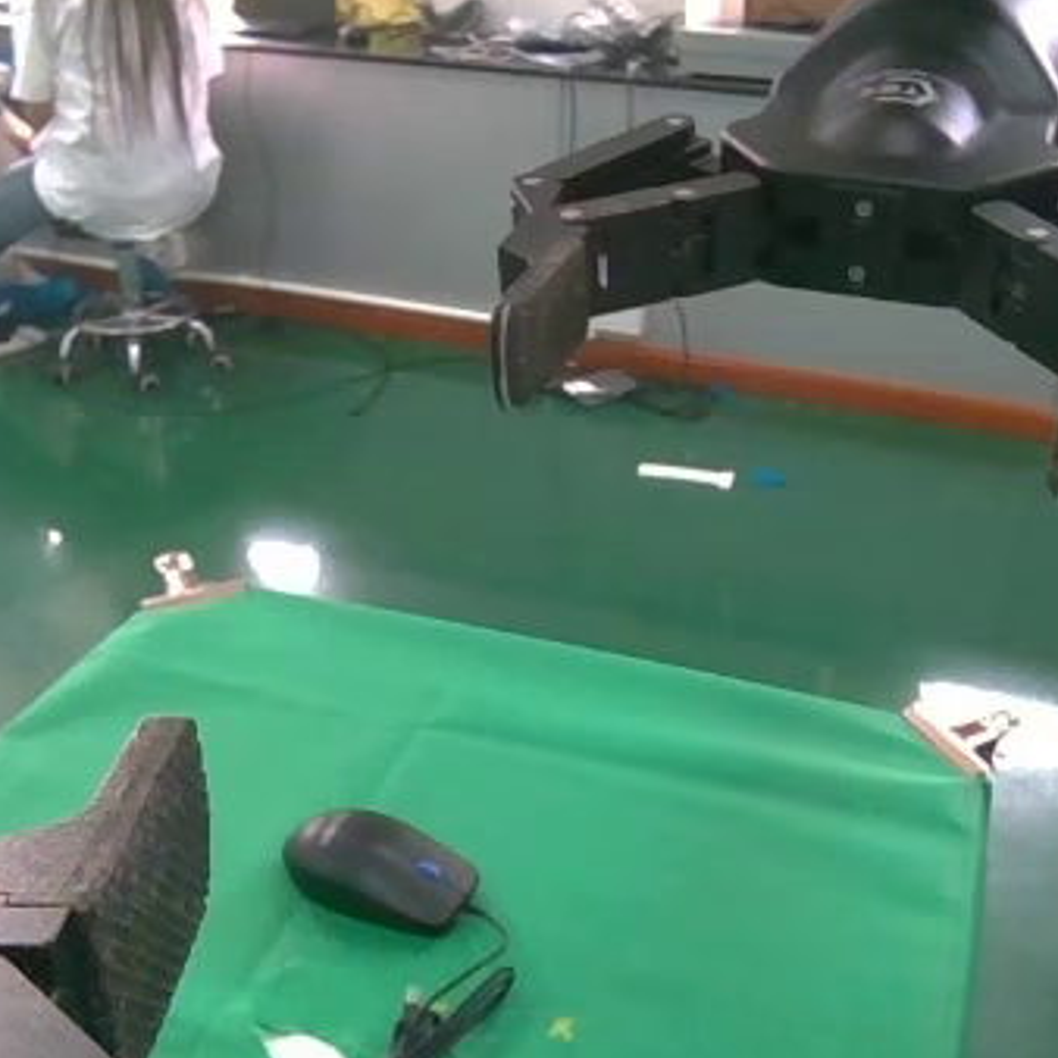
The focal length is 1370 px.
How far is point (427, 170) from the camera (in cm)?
310.1
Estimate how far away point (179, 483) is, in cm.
276.0
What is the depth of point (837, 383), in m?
3.067
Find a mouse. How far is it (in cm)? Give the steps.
Position in the image: (383, 871)
Edge pixels: (290, 839), (474, 900)
Size in pixels = √((474 - 290)² + (900 - 839)²) = 194 px
Physical size ≈ 9.9 cm
Depth = focal length × physical size / size in pixels = 1370 × 9.9 / 194 = 69.9 cm
